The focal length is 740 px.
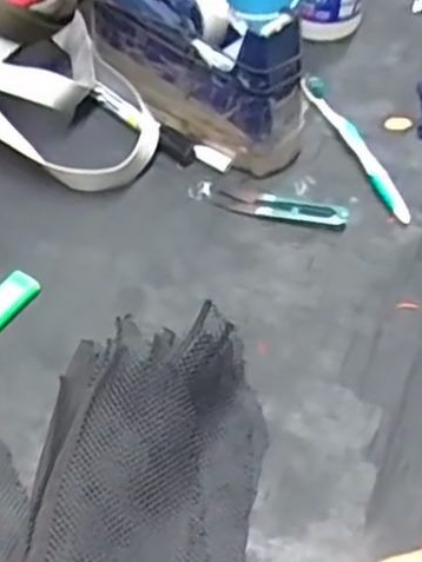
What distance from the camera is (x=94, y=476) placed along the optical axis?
1.399 ft

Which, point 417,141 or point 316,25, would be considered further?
point 316,25

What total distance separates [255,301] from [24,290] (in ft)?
0.535

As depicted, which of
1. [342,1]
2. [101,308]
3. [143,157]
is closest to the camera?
[101,308]

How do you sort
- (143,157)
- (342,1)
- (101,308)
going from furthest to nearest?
(342,1)
(143,157)
(101,308)

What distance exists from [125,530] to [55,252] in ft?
0.752

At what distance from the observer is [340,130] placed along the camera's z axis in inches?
25.15

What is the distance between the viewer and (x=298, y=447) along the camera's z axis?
0.466 metres

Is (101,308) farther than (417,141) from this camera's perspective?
No

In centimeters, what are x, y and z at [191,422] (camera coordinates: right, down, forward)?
(-1.2, 8.9, 46.2)

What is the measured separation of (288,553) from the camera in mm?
422

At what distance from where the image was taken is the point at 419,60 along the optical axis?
72.1cm

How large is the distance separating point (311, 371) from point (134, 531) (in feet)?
0.525

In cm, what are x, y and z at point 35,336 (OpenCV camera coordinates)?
(-12.2, 3.9, 51.3)

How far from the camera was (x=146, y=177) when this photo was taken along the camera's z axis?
24.13 inches

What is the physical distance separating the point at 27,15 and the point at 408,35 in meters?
0.370

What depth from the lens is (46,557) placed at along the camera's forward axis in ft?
1.292

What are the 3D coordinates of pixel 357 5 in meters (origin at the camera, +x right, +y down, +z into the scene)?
(0.136, -0.255, 0.714)

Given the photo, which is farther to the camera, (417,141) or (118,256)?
(417,141)

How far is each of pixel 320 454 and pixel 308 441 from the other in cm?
1.1

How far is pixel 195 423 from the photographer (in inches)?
18.18

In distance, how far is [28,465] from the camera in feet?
1.479

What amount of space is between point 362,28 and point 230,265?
326 millimetres
